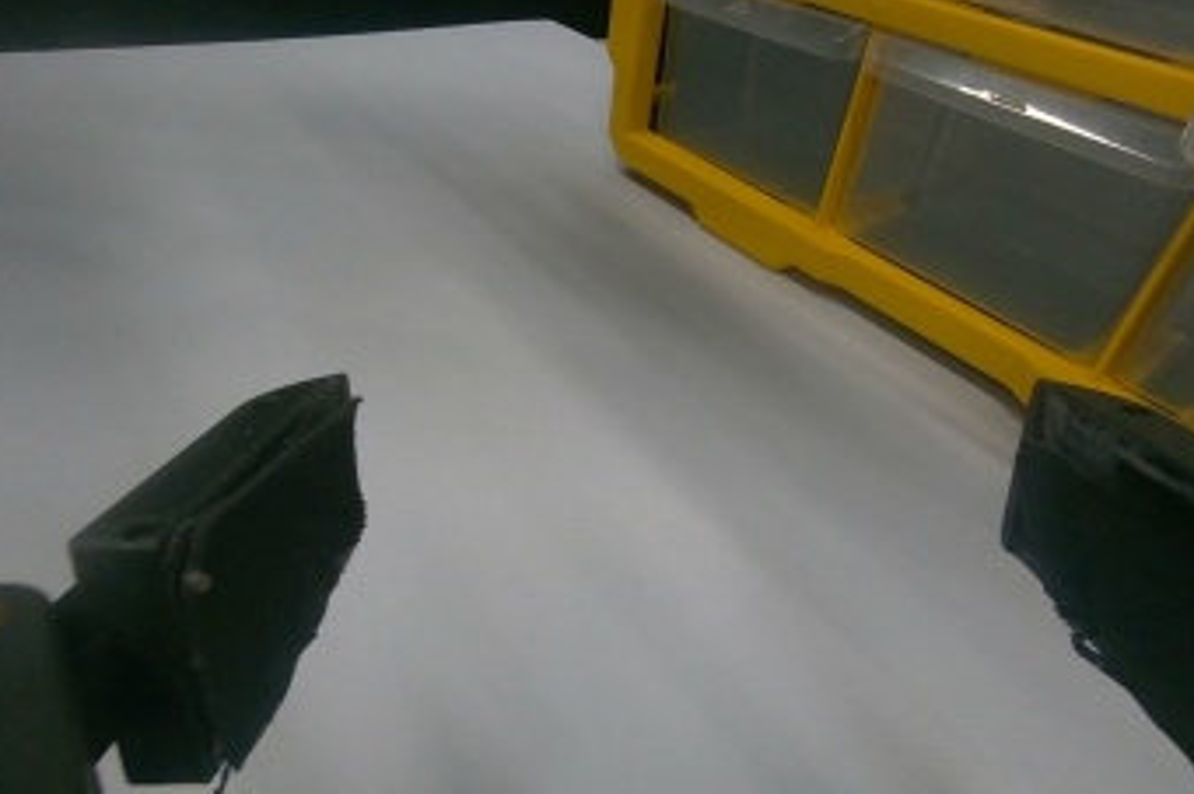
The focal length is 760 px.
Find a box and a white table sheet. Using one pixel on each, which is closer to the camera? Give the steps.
Box: pixel (1024, 187), depth ≈ 25.6 cm
White table sheet: pixel (684, 592), depth ≈ 20.0 cm
Compare the depths: 20.0 < 25.6
Closer: white table sheet
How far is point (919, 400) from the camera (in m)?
0.277
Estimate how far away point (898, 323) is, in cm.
31.7
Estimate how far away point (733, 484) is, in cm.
23.4
